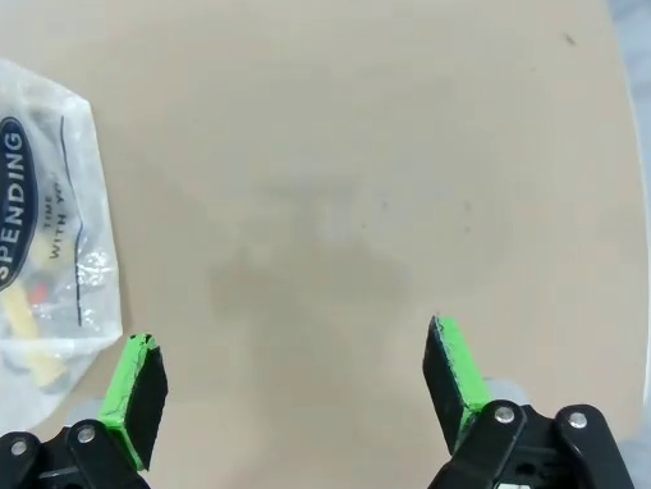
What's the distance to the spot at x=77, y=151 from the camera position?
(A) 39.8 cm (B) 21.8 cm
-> A
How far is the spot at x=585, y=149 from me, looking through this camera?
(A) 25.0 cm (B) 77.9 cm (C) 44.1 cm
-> C
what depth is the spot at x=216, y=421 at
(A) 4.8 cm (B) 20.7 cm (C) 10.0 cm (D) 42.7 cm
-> D
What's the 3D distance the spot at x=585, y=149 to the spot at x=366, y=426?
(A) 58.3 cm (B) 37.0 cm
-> B
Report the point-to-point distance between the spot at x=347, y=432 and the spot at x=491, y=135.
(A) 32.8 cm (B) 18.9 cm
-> A
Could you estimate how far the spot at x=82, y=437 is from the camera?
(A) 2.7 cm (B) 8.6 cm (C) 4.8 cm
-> B
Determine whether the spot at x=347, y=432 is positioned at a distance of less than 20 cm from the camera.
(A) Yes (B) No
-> B
